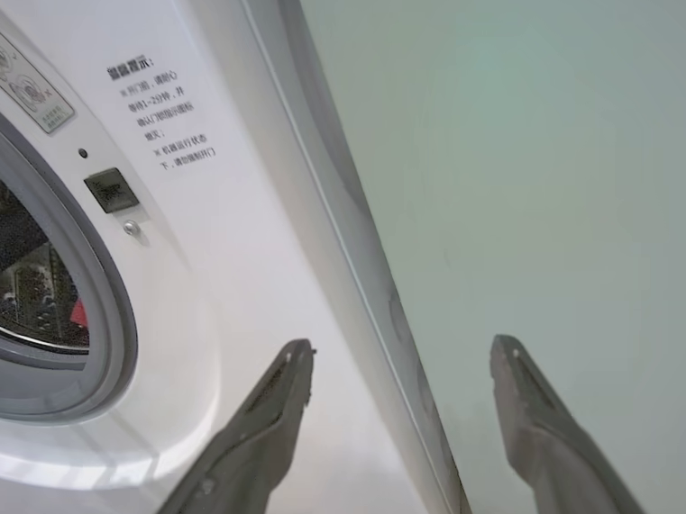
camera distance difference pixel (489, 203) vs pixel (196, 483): 143 mm.
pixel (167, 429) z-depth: 393 mm.
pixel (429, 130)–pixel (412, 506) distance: 323 mm.
